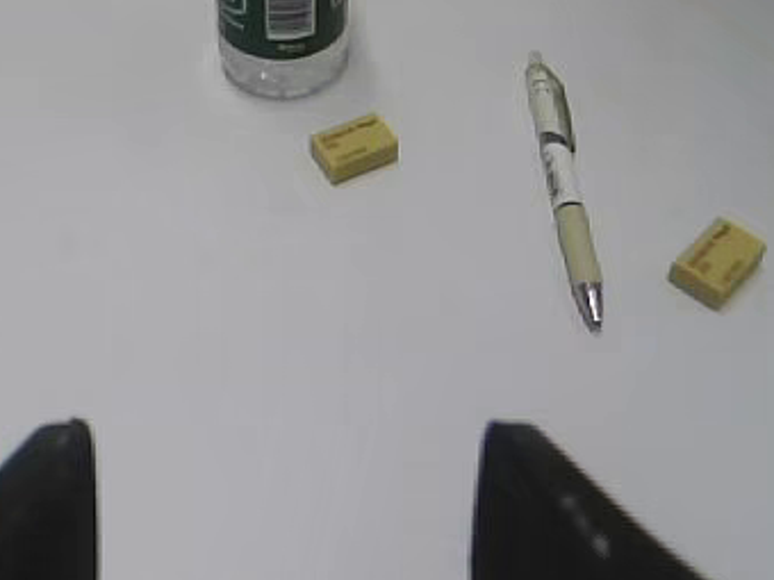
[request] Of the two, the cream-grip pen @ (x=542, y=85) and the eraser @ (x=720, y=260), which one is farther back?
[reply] cream-grip pen
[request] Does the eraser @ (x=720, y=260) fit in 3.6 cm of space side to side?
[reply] Yes
